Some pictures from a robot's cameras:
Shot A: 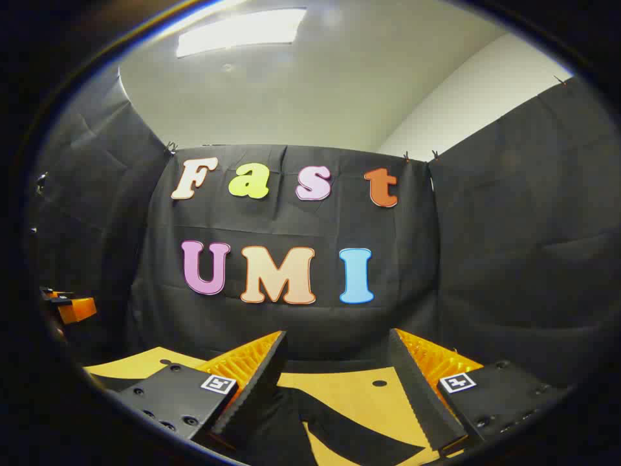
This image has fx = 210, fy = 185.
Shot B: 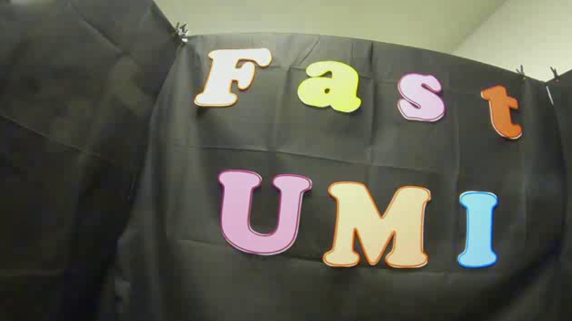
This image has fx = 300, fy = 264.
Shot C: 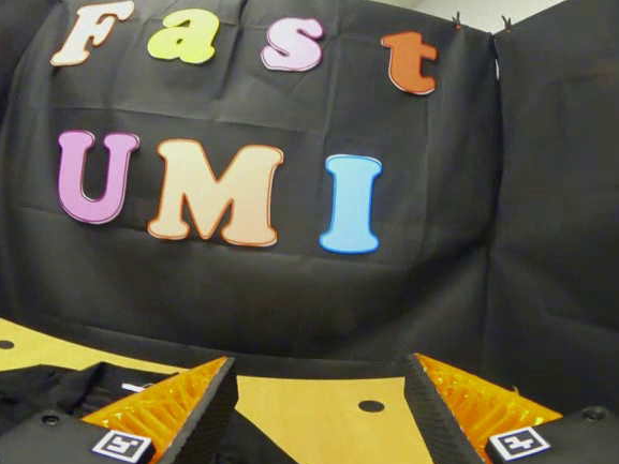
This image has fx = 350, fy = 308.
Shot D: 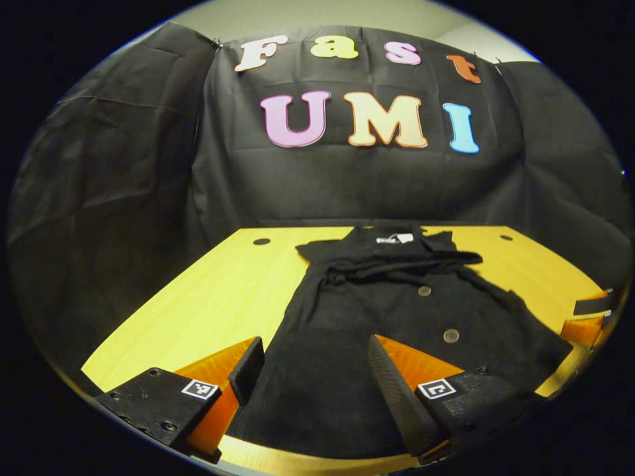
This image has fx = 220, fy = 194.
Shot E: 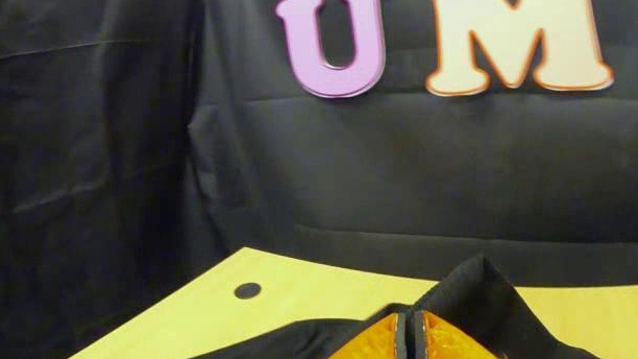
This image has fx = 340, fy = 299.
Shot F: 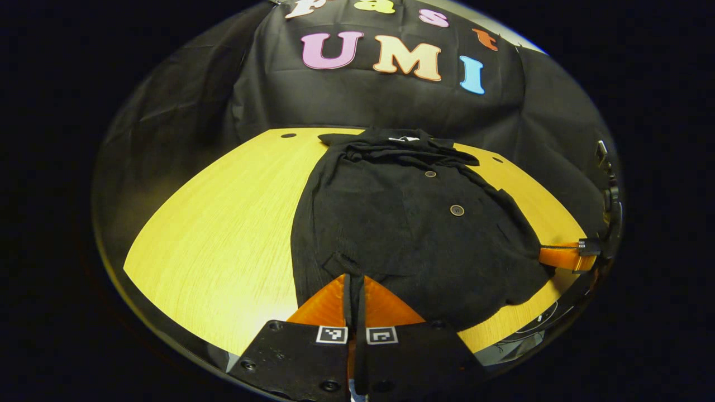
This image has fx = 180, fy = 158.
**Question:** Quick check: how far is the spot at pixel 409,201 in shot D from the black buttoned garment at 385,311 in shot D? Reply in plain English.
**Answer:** ~0.626 m

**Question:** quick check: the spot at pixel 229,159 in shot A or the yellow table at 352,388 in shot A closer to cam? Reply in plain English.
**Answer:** The yellow table at 352,388 in shot A is closest.

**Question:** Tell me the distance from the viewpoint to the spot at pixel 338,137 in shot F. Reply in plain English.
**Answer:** Its depth is about 0.415 m.

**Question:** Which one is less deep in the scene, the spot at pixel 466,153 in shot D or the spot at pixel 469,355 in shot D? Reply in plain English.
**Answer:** The spot at pixel 469,355 in shot D is closer.

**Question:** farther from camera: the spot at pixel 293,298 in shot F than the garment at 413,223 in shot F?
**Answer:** No

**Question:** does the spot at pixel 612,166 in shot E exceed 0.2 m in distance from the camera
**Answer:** Yes

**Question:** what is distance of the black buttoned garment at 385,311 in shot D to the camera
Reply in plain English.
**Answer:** Roughly 0.262 m from the viewpoint.

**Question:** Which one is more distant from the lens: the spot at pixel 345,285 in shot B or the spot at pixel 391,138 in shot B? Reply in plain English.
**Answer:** The spot at pixel 391,138 in shot B is further away.

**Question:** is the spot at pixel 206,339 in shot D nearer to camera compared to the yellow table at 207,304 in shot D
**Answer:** Yes

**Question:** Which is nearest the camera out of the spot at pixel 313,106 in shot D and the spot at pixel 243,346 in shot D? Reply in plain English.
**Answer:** It's the spot at pixel 243,346 in shot D.

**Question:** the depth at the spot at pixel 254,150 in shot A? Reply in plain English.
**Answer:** Depth: 1.259 m.

